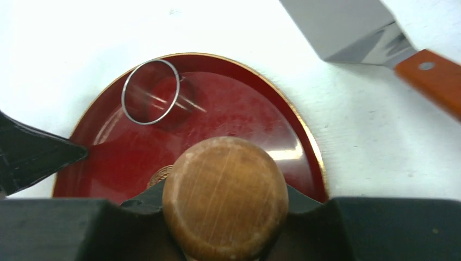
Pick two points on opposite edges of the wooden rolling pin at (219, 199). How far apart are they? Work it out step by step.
Actual span ≈ 3.9 cm
Edges: (162, 199), (287, 199)
Span in pixels = 287 - 162 = 125 px
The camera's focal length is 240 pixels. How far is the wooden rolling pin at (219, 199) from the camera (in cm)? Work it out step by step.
Distance = focal length * actual span / span in pixels = 240 * 3.9 / 125 = 7.5 cm
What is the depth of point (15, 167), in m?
0.233
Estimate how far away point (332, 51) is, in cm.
22.2
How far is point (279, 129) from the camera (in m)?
0.224
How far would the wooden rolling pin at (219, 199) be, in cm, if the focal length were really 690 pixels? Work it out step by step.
Distance = focal length * actual span / span in pixels = 690 * 3.9 / 125 = 21.5 cm
